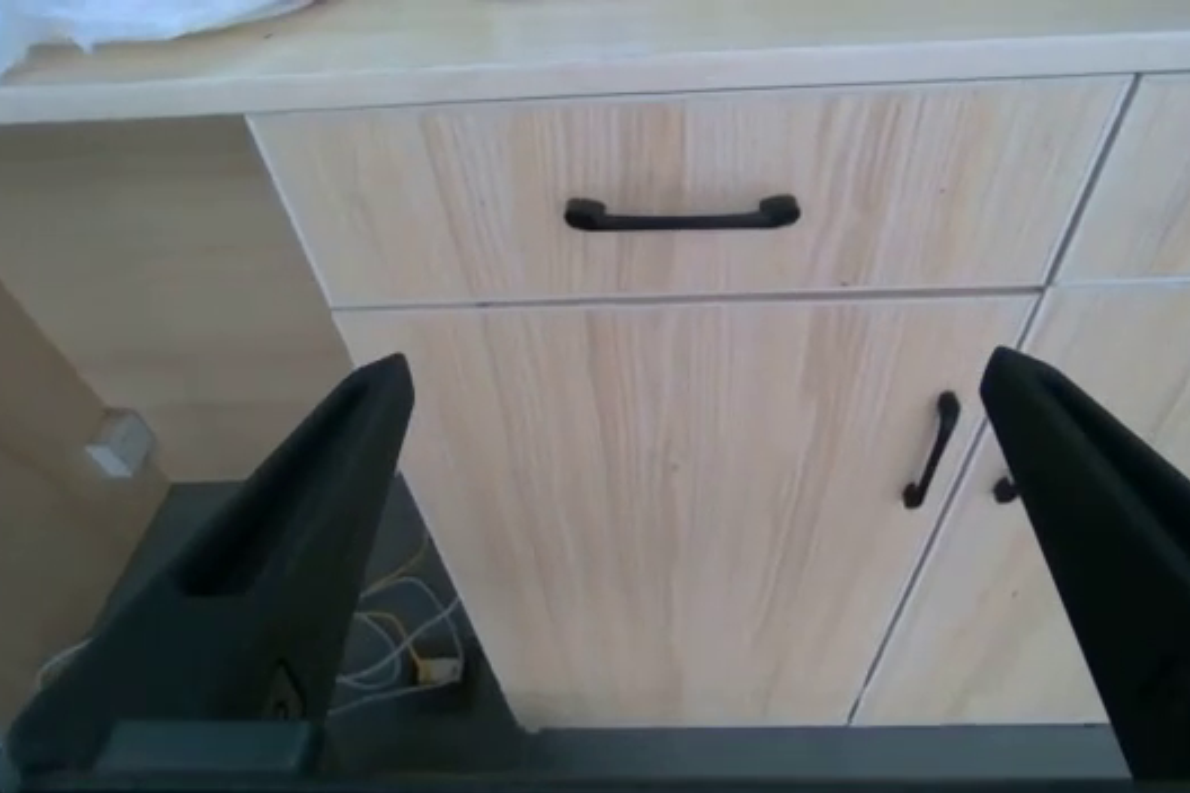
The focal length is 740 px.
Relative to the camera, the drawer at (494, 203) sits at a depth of 42.1 cm.
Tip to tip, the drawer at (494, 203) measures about 45.9 cm.
